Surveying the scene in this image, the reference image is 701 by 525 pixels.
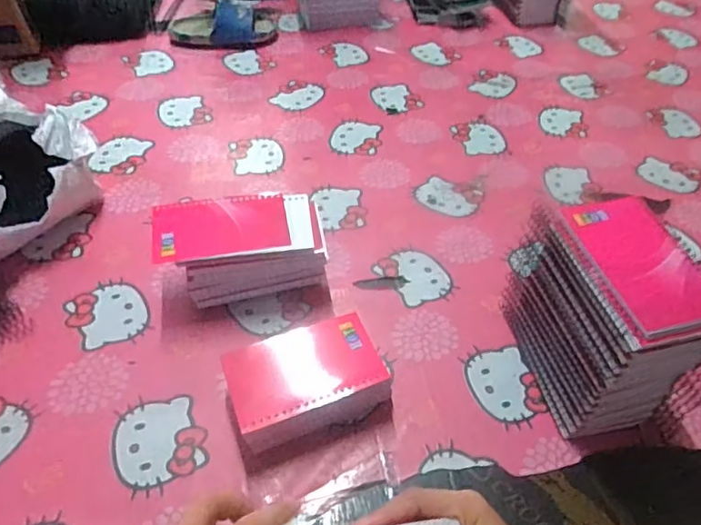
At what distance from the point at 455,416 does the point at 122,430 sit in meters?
0.295

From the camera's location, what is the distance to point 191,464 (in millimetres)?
485

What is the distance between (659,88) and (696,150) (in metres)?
0.181

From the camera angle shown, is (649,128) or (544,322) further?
(649,128)

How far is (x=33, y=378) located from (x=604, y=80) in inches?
36.28

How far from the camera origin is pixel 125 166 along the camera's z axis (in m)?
0.765

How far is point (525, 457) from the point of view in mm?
487

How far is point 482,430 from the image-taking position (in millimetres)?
502

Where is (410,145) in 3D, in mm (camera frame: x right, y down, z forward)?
(86, -167, 798)

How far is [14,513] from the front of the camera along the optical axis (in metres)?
0.459

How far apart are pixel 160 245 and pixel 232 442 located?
20.0cm

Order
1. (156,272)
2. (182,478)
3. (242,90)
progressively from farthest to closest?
(242,90), (156,272), (182,478)

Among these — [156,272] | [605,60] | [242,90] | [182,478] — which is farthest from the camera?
[605,60]

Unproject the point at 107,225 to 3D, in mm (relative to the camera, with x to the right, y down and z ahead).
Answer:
(-284, -43, 683)

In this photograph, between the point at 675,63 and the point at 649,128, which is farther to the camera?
the point at 675,63

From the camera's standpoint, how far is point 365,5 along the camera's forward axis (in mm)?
1036

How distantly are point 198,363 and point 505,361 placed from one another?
0.986ft

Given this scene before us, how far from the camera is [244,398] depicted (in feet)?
1.560

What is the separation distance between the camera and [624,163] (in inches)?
30.41

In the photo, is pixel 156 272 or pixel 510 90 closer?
pixel 156 272

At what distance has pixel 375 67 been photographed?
0.952 meters

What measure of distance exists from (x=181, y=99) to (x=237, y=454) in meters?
0.588

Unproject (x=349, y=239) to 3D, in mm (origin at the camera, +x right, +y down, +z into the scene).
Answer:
(0, -28, 670)
